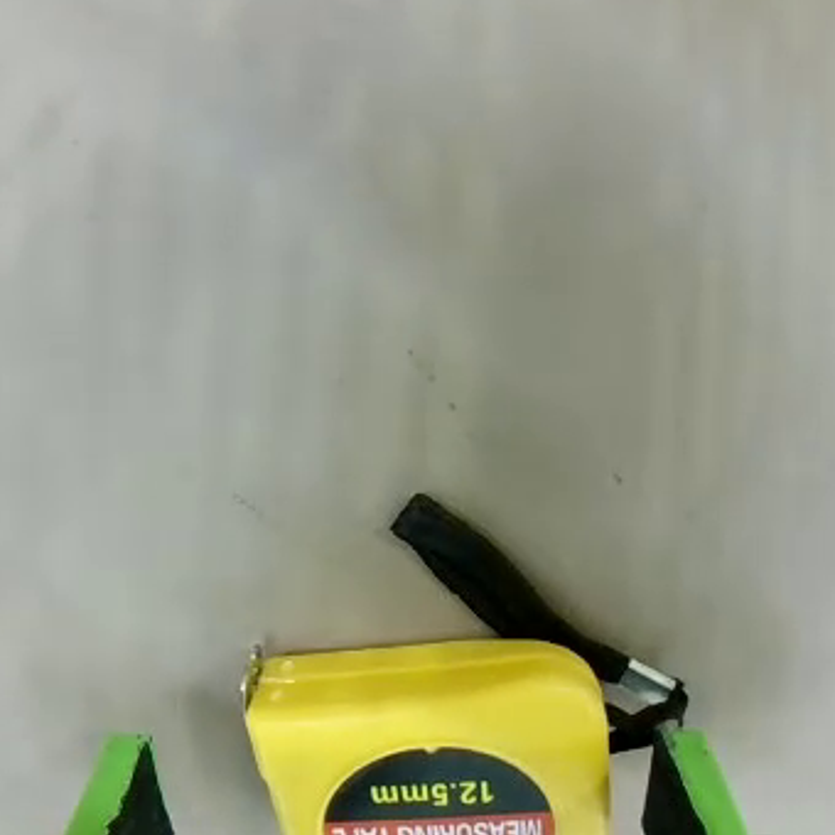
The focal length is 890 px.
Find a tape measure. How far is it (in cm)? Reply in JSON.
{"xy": [438, 772], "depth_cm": 13.9}
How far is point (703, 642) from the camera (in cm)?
15.2
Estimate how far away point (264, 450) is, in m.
0.14
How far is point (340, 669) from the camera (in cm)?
14.7
